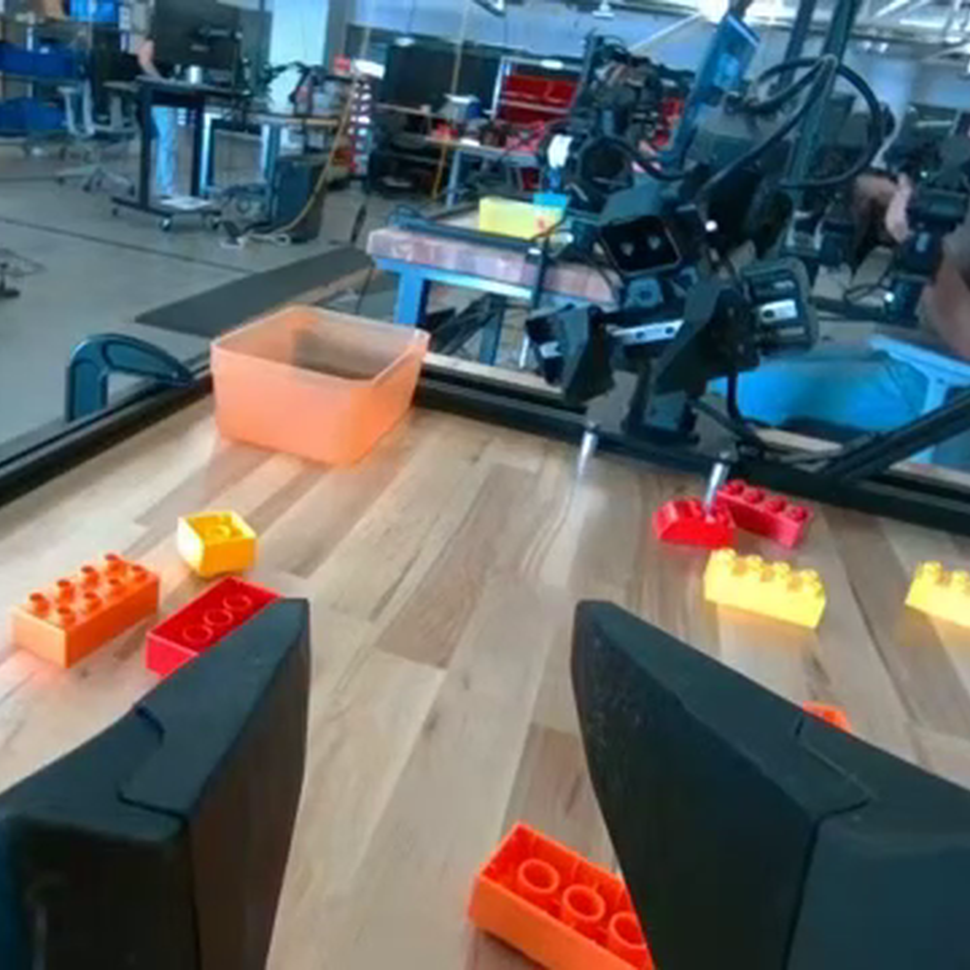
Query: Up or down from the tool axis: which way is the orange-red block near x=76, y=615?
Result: down
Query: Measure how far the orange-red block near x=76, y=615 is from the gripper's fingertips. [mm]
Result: 311
